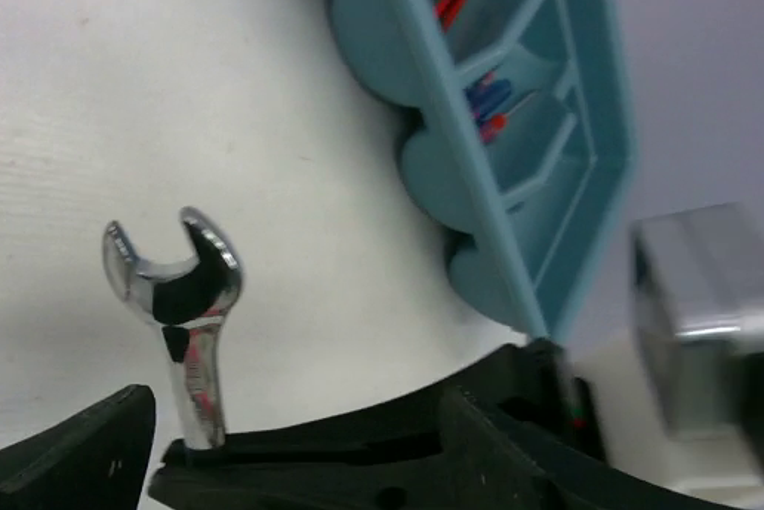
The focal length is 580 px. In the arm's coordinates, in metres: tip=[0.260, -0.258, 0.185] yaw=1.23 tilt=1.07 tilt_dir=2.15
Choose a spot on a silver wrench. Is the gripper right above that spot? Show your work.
Silver wrench: at (184, 319)
Where the gripper would land: (214, 381)
Error right in the picture ≈ -0.014 m
Error up in the picture ≈ 0.019 m
Picture right, in the arm's axes = (cos(yaw), sin(yaw)) = (cos(1.23), sin(1.23)) = (0.334, 0.942)
Picture up, in the arm's axes = (-sin(yaw), cos(yaw)) = (-0.942, 0.334)
Move = error right × picture right + error up × picture up = -0.014 × (0.334, 0.942) + 0.019 × (-0.942, 0.334) = (-0.023, -0.007) m
New position = tip + move = (0.260, -0.258) + (-0.023, -0.007) = (0.237, -0.265) m
Length of the move = √((-0.023)² + (-0.007)²) = 0.024 m
Lined up (within 0.02 m)? 0.024 ≥ 0.02, so no
